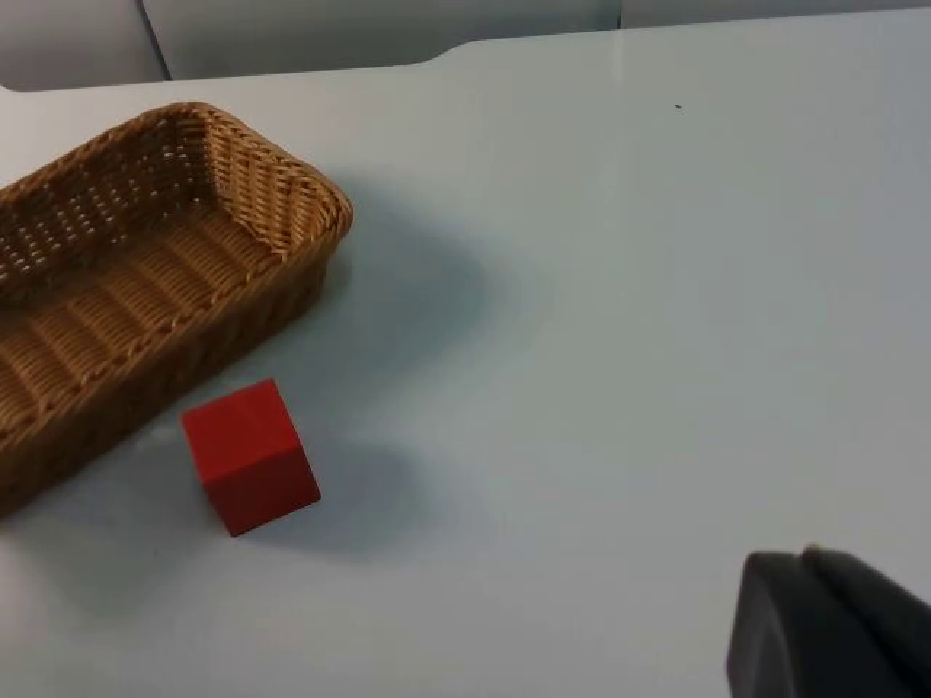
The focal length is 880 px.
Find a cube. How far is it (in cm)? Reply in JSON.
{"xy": [250, 455], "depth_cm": 41.5}
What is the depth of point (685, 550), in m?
0.426
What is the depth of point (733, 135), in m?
0.639
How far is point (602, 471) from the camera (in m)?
0.460
